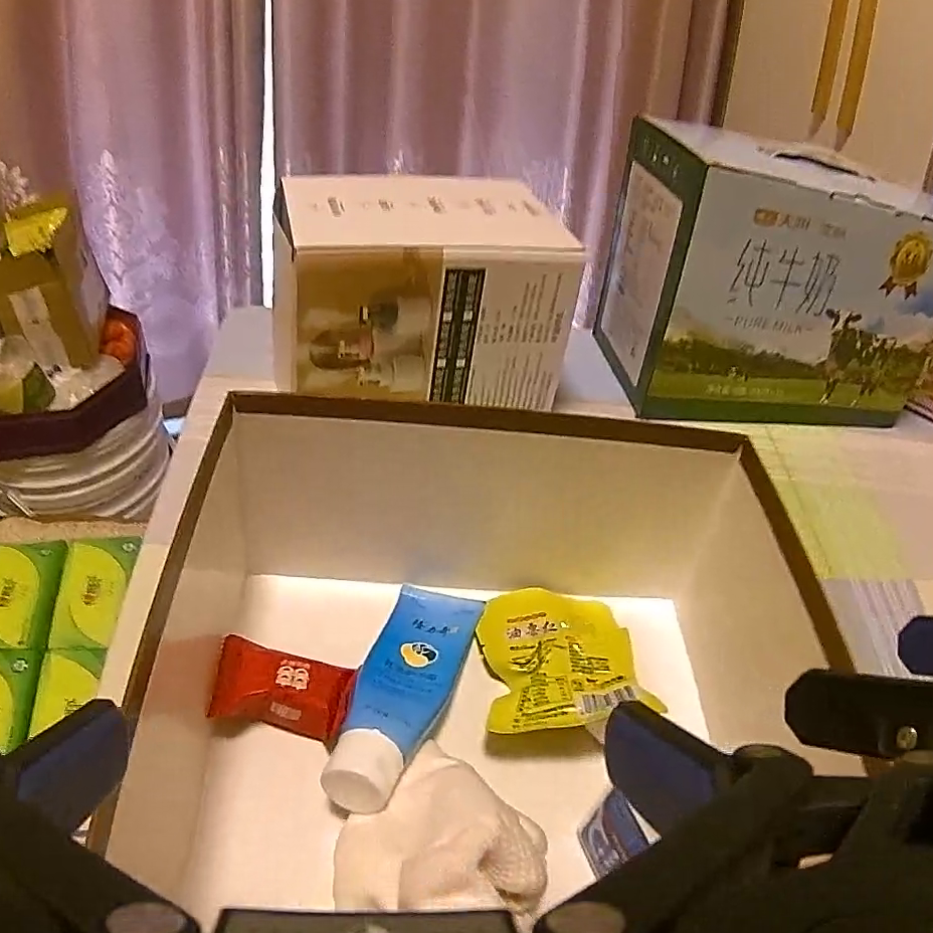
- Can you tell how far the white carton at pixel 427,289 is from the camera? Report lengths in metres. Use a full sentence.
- The camera is separated from the white carton at pixel 427,289 by 0.428 metres.
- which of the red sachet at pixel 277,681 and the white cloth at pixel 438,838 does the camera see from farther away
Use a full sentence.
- Depth comparison of the red sachet at pixel 277,681 and the white cloth at pixel 438,838: the farther is the red sachet.
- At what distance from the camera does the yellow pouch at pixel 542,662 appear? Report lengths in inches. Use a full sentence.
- In camera coordinates, the yellow pouch at pixel 542,662 has a depth of 13.5 inches.
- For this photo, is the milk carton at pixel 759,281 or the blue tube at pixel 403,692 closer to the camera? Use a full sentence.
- From the camera's viewpoint, the closer of the milk carton at pixel 759,281 and the blue tube at pixel 403,692 is the blue tube.
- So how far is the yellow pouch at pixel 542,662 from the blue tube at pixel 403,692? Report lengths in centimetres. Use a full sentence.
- In the real scene, the yellow pouch at pixel 542,662 and the blue tube at pixel 403,692 are separated by 7.0 centimetres, point to point.
